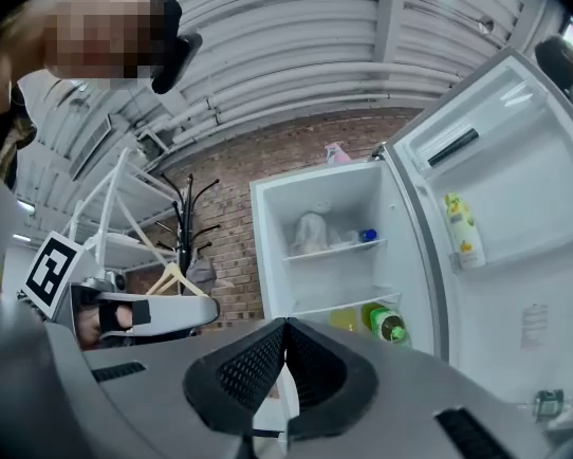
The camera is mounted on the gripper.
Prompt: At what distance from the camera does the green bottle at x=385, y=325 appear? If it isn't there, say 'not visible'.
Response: 44.5 cm

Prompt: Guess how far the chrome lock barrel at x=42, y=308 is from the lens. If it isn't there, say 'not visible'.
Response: not visible

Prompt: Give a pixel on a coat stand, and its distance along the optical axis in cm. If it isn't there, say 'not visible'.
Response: x=187, y=227, 68.9 cm

